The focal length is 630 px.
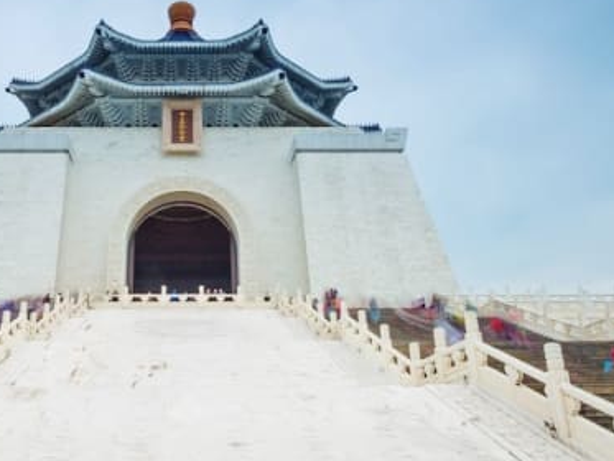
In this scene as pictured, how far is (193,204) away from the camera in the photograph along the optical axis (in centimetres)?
2680

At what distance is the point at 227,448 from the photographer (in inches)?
280

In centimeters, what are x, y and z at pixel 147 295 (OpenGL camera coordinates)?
(-522, -207, -2002)

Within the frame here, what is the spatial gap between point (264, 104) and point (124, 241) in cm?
868

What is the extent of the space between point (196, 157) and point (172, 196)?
1.92 m

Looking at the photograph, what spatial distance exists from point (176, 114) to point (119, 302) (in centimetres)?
934

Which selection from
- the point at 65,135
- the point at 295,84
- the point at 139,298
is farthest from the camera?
the point at 295,84

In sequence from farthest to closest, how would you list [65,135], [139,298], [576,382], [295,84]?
1. [295,84]
2. [65,135]
3. [139,298]
4. [576,382]

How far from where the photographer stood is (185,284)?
3324 centimetres

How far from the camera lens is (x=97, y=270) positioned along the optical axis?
23186 mm

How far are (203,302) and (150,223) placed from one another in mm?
15000

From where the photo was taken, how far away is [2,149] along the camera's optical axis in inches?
926

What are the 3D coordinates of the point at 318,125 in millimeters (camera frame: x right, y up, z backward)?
(356, 4977, -30046)

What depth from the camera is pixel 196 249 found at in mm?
33892

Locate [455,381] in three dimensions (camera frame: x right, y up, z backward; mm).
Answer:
(2162, -2279, -10622)

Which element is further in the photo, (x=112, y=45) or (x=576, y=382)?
(x=112, y=45)

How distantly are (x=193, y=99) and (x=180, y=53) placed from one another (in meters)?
3.68

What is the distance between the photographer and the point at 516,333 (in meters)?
16.3

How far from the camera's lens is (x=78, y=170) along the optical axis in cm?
2455

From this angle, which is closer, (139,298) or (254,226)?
(139,298)

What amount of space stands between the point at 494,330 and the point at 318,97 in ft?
57.8

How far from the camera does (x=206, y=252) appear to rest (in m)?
34.0

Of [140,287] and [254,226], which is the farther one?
[140,287]
